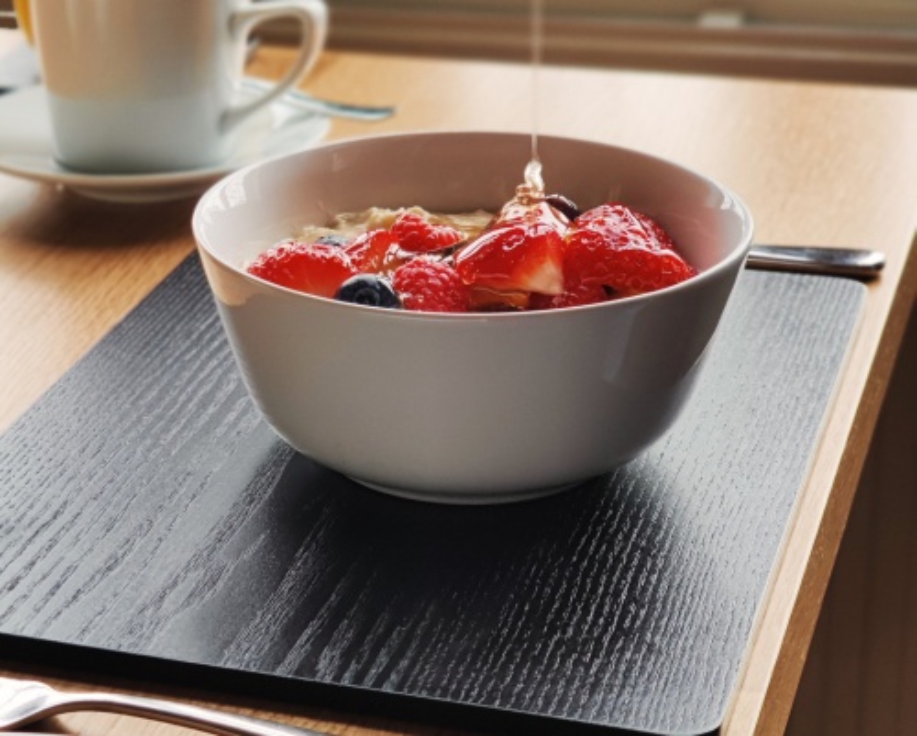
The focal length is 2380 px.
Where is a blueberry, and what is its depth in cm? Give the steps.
Position in the image: (369, 292)
Opposite edges: (342, 287), (400, 300)
Apparent span = sqrt((400 - 342)^2 + (300 - 287)^2) = 59 px
Real span ≈ 1.5 cm
Depth = focal length * real span / apparent span = 2380 * 1.5 / 59 = 60.5 cm
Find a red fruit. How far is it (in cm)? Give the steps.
Position in the image: (622, 252)
Opposite edges: (567, 237), (696, 272)
Apparent span = sqrt((696 - 567)^2 + (272 - 237)^2) = 134 px
Real span ≈ 3.5 cm
Depth = focal length * real span / apparent span = 2380 * 3.5 / 134 = 62.2 cm
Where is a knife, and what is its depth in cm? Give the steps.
Position in the image: (818, 261)
Opposite edges: (749, 256), (884, 263)
Apparent span = sqrt((884 - 749)^2 + (263 - 256)^2) = 135 px
Real span ≈ 4.5 cm
Depth = focal length * real span / apparent span = 2380 * 4.5 / 135 = 79.3 cm
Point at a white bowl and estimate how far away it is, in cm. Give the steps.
Position in the image: (468, 364)
Opposite edges: (220, 309), (716, 325)
Apparent span = sqrt((716 - 220)^2 + (325 - 309)^2) = 496 px
Real span ≈ 12.7 cm
Depth = focal length * real span / apparent span = 2380 * 12.7 / 496 = 60.9 cm
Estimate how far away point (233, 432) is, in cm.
66.8
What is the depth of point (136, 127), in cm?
87.3
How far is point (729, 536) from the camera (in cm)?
61.3
